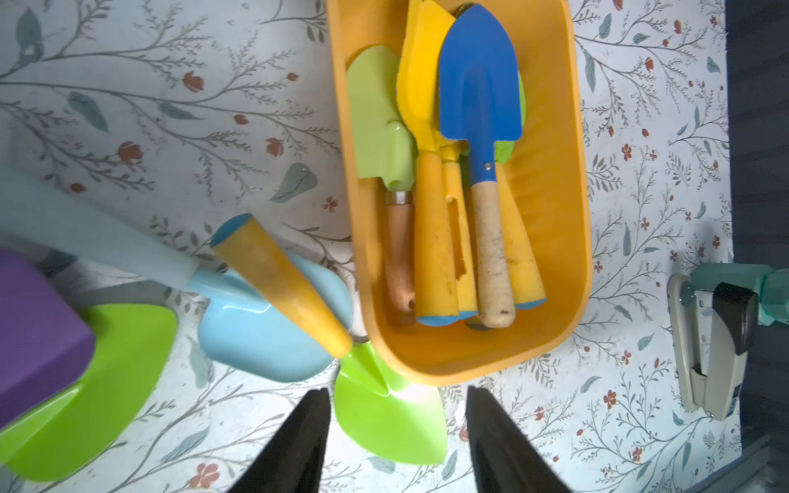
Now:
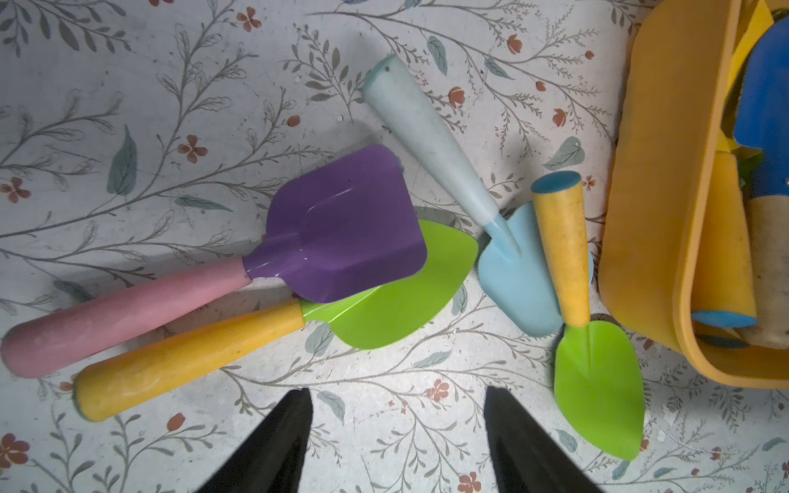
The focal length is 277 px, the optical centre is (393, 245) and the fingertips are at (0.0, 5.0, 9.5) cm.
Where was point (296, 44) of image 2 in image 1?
out of view
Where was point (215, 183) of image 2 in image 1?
out of view
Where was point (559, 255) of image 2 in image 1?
[275, 298]
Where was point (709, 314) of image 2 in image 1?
[425, 319]
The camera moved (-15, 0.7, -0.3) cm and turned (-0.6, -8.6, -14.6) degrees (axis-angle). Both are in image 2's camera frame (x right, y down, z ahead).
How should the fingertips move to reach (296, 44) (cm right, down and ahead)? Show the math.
In image 1: out of view, so can't triangulate
Depth ≈ 16.2 cm
Right of the camera ≈ -5.7 cm
Down from the camera ≈ -11.1 cm
Offset = (right, down, depth) - fingertips = (-5.7, -11.1, 16.2) - (0.0, 5.0, 9.5) = (-5.7, -16.1, 6.7) cm
If I closed now, would that point be between the fingertips? no
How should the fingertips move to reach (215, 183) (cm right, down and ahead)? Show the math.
In image 1: out of view, so can't triangulate
Depth ≈ 15.9 cm
Right of the camera ≈ -10.2 cm
Down from the camera ≈ -3.3 cm
Offset = (right, down, depth) - fingertips = (-10.2, -3.3, 15.9) - (0.0, 5.0, 9.5) = (-10.2, -8.3, 6.4) cm
If I closed now, would that point be between the fingertips? no
